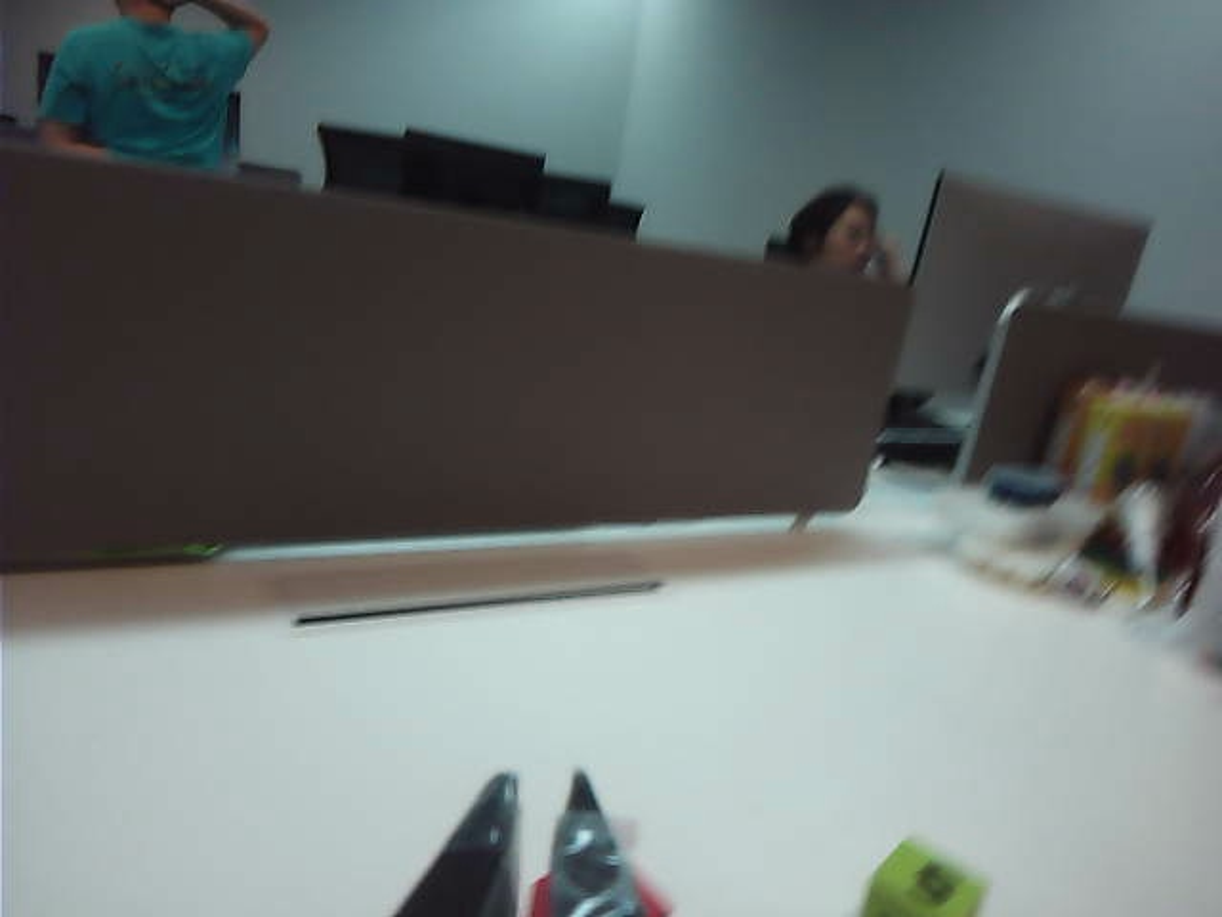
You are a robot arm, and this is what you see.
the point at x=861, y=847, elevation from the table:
0.0 centimeters
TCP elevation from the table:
30.8 centimeters
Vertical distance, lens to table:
37.0 centimeters
